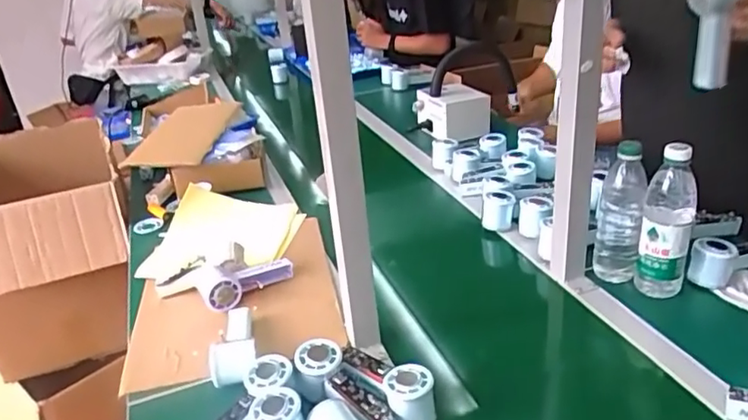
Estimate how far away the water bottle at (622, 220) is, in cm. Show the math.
Endpoints: (631, 140), (610, 283)
True span: about 21.6 cm
Span in pixels = sqrt((631 - 610)^2 + (283 - 140)^2) = 145 px
Focal length: about 600 px
Depth = focal length * true span / span in pixels = 600 * 21.6 / 145 = 89.4 cm
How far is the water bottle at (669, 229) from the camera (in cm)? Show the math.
Endpoints: (679, 141), (657, 299)
True span: about 22.4 cm
Span in pixels = sqrt((679 - 657)^2 + (299 - 141)^2) = 160 px
Depth = focal length * true span / span in pixels = 600 * 22.4 / 160 = 84.0 cm
